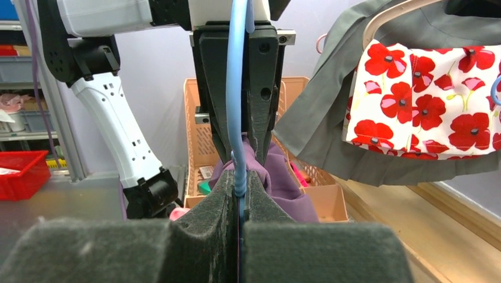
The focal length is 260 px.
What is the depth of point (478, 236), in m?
0.532
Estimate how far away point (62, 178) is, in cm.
71.7
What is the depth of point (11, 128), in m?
1.840
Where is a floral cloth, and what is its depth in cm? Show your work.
Pixel: (423, 111)
Edge pixels: (421, 159), (426, 49)
Span in the image = √((426 − 421)² + (159 − 49)²) = 110 px
Actual span ≈ 18.0 cm
Distance from the camera = focal length × actual span / span in the image = 260 × 18.0 / 110 = 42.5 cm
